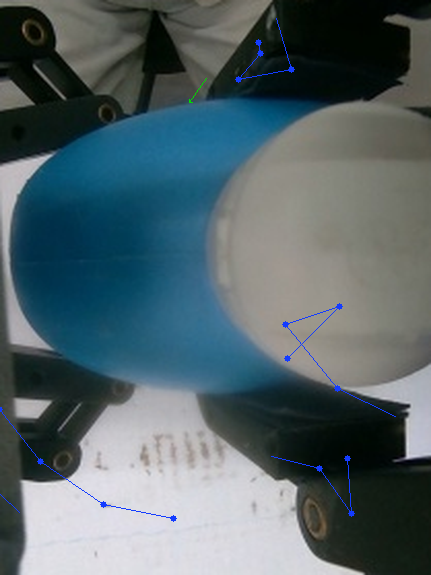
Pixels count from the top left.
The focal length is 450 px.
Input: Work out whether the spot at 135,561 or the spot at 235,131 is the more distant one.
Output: the spot at 135,561
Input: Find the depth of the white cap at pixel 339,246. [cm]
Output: 5.6 centimeters
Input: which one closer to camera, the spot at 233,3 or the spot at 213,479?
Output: the spot at 213,479
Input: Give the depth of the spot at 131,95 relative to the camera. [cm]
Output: 50.6 centimeters
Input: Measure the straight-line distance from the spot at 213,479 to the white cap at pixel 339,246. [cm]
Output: 32.2 centimeters
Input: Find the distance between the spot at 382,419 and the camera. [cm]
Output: 7.6 centimeters
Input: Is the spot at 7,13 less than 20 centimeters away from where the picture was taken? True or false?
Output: true
